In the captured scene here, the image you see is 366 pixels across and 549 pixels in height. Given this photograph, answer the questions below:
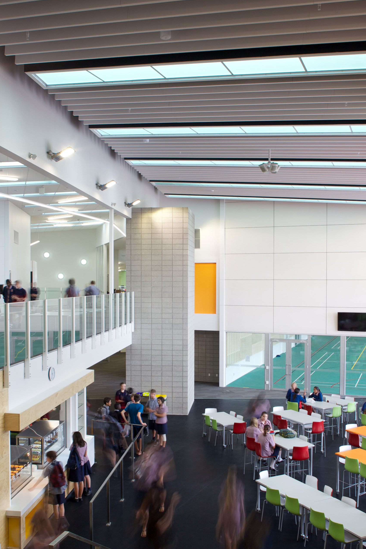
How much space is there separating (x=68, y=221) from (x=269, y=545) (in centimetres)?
1568

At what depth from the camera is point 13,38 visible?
21.6 ft

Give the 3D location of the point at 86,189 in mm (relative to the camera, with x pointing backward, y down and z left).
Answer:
(-11071, -1805, 2086)

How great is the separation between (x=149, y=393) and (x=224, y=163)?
22.8 feet

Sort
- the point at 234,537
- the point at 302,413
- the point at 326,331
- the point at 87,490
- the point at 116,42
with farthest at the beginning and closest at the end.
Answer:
the point at 326,331 > the point at 302,413 > the point at 87,490 > the point at 234,537 > the point at 116,42

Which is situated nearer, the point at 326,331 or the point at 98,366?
the point at 326,331

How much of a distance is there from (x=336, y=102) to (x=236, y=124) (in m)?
1.99

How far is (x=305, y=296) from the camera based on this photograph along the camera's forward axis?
17.9m

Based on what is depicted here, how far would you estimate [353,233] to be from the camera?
56.8 feet

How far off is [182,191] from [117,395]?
790 centimetres

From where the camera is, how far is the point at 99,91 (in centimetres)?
828

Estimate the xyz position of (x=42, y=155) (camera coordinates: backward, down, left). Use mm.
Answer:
(-8824, -2015, 2399)

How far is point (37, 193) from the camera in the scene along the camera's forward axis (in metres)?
13.6

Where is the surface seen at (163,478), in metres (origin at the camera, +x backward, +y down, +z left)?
(-10.10, 4.15, 0.40)

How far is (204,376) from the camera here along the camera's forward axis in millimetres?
20038

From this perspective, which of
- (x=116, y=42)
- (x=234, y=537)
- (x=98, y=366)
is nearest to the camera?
(x=116, y=42)

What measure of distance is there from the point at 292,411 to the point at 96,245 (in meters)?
15.1

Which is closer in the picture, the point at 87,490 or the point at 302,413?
the point at 87,490

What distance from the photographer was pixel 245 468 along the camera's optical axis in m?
10.8

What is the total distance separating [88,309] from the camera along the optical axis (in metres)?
11.0

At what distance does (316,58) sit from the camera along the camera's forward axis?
6.57 metres

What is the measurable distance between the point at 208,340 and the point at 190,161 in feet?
29.5

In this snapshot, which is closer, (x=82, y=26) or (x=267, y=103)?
(x=82, y=26)
